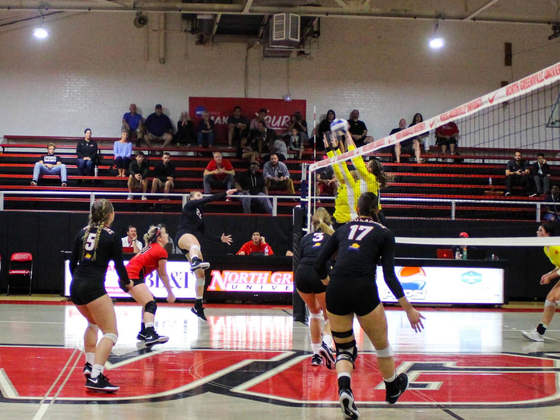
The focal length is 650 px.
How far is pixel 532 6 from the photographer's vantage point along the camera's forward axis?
21313mm

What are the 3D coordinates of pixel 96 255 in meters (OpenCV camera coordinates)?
(-1.65, 0.41, 5.79)

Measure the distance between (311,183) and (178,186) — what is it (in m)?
8.65

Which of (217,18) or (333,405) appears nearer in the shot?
(333,405)

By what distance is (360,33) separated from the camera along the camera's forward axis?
23010 mm

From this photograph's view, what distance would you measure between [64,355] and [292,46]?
46.4ft

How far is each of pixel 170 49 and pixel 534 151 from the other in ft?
41.5

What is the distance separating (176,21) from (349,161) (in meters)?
14.3

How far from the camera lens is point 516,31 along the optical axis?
77.5 ft

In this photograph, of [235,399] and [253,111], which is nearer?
[235,399]

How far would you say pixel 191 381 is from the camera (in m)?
6.23

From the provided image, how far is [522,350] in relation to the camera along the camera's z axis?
28.4 ft

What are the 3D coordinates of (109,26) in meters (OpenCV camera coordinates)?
(-5.80, -6.27, 21.95)

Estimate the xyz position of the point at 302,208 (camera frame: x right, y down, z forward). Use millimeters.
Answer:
(368, -22, 10945)

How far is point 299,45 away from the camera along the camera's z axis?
20.3 meters

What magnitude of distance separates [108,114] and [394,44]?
33.6 feet

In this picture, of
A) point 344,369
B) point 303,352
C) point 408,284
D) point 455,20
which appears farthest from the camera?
point 455,20

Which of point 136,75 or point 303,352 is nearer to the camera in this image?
point 303,352

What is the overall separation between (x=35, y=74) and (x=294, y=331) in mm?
15770

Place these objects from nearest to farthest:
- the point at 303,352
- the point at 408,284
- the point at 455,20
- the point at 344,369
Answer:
the point at 344,369, the point at 303,352, the point at 408,284, the point at 455,20

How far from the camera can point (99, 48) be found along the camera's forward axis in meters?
21.8

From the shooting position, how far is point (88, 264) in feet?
19.0

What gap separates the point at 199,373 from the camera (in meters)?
6.61
